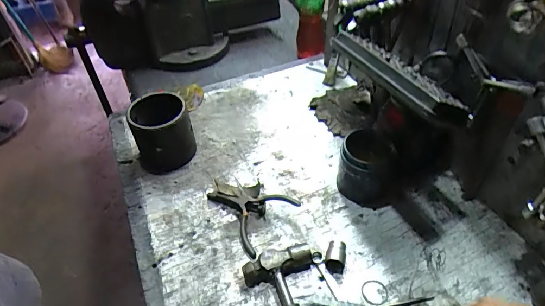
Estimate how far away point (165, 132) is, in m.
0.67
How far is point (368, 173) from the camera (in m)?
0.61
